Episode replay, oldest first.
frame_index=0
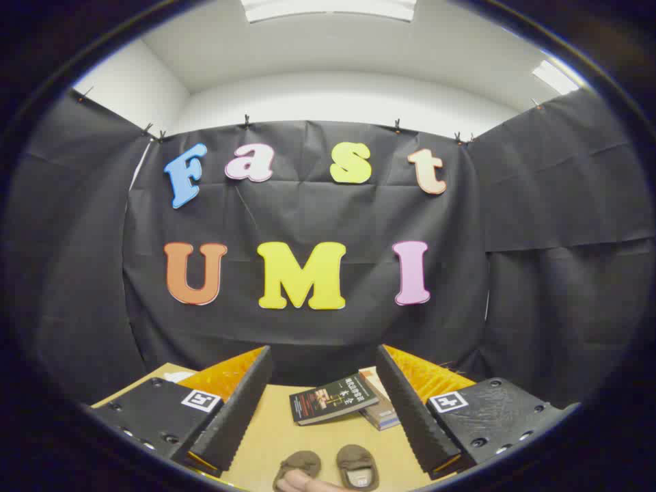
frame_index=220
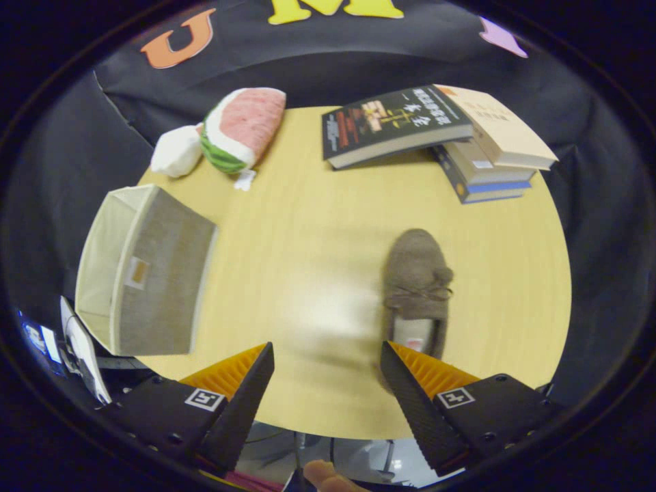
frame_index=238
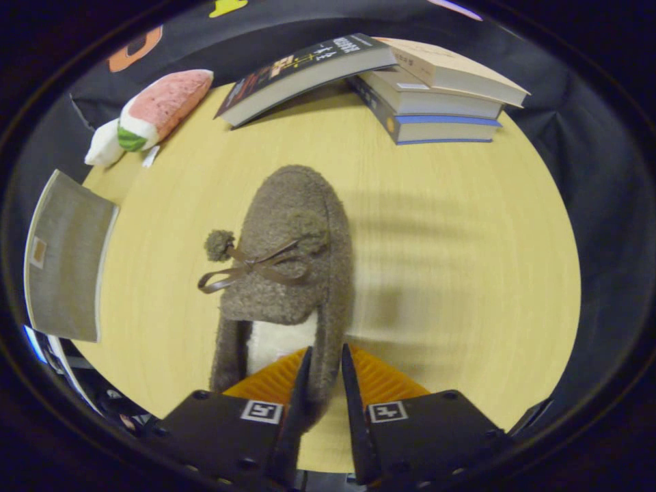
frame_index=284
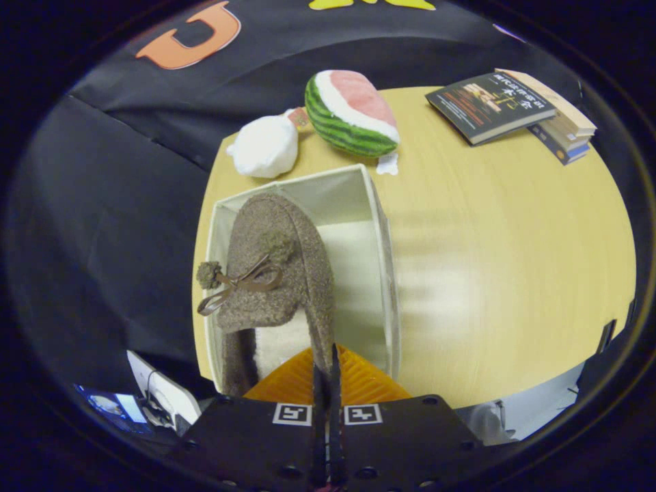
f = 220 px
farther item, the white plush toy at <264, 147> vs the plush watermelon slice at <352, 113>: white plush toy
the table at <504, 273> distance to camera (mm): 253
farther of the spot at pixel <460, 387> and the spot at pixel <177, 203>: spot at pixel <177, 203>
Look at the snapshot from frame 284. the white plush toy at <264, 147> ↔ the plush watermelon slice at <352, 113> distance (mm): 176
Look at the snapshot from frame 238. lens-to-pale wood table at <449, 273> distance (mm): 175
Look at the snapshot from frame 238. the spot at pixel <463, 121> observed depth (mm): 190
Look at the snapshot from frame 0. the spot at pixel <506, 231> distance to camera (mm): 780
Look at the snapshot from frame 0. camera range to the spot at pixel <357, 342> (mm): 828
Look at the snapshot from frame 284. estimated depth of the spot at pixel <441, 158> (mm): 342
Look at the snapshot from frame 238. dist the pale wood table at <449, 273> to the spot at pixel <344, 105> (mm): 304
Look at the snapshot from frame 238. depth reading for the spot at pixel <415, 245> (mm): 187
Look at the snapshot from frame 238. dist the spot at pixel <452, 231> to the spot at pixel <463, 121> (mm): 171
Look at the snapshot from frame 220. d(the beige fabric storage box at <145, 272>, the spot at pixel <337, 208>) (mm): 317
